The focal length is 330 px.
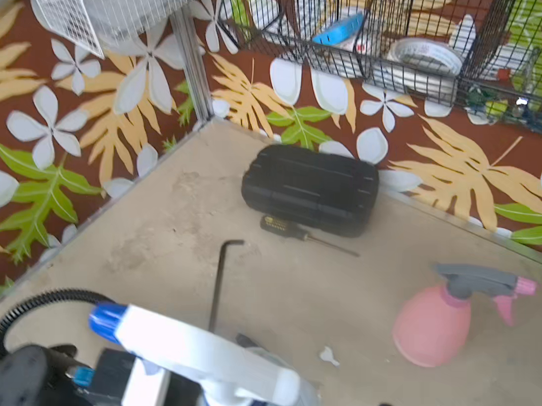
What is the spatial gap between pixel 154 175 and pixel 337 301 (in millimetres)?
509

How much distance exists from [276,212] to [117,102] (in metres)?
0.427

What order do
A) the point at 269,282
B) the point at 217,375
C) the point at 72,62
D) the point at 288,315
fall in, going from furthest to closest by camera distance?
the point at 72,62, the point at 269,282, the point at 288,315, the point at 217,375

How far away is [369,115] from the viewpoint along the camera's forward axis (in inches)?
26.12

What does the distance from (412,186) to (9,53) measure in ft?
2.492

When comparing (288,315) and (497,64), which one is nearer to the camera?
(497,64)

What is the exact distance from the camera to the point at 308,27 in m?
0.613

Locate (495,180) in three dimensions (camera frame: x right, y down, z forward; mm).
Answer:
(367, -31, 589)

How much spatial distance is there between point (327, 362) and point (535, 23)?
0.480m

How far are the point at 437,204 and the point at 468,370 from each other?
0.989 ft

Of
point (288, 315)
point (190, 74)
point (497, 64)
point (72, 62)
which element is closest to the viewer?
point (497, 64)

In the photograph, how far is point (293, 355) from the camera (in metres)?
0.505

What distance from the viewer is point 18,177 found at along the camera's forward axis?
0.611m

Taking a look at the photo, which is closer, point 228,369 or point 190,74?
point 228,369

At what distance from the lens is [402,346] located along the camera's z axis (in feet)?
1.600

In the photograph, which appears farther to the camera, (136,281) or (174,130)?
(174,130)

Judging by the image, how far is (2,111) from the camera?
1.823ft

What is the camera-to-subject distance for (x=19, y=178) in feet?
2.009

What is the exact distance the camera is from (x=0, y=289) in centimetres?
65.0

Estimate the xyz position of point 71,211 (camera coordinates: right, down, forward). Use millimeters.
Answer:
(-461, 20, 732)

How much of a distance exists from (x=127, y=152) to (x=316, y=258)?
518 millimetres

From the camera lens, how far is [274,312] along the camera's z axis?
553 millimetres

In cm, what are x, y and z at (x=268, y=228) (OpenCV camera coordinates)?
(-0.8, 5.0, 64.8)
